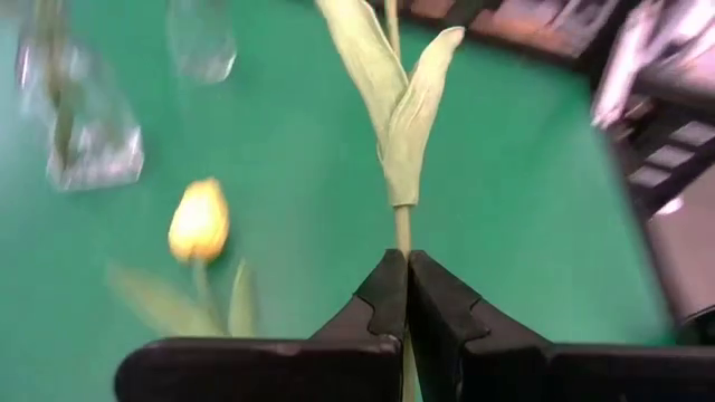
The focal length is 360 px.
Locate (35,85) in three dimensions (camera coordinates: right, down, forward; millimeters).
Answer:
(-199, -73, 220)

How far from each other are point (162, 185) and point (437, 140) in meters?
0.245

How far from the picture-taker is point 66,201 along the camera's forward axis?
0.768 feet

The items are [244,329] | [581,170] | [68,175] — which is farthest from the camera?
[581,170]

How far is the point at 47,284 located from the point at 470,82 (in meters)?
0.454

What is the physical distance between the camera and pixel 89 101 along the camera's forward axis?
23.3 cm

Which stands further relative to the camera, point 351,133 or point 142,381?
point 351,133

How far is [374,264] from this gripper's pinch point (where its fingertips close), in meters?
0.137

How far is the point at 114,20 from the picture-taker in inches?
15.90

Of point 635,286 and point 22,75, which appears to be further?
point 635,286

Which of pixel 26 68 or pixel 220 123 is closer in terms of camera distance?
pixel 26 68

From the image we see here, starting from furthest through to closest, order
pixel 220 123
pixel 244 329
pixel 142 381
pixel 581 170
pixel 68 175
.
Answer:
pixel 581 170 > pixel 220 123 > pixel 68 175 > pixel 244 329 > pixel 142 381

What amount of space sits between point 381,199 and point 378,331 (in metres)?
0.229

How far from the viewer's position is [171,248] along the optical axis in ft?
0.739

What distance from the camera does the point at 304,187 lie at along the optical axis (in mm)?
282

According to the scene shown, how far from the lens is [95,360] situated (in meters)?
0.176

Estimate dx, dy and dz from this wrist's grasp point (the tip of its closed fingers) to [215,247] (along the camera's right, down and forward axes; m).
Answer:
(-0.095, 0.006, 0.100)

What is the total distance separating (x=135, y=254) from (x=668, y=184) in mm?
745

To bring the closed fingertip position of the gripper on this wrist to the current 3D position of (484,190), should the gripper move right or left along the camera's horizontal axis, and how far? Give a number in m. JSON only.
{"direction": "right", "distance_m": 0.099}

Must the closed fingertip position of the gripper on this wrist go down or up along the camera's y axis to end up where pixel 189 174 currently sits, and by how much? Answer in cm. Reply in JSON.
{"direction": "up", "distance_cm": 4.1}

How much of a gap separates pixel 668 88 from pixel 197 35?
0.631 m

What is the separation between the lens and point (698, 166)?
557mm

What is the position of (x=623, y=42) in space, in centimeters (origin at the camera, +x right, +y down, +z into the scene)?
(33.3, -20.5, 45.3)

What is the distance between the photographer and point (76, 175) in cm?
24.6

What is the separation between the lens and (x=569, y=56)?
538mm

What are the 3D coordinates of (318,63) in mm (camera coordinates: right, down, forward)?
(-49, -165, 421)

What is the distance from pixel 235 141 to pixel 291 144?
0.152 feet
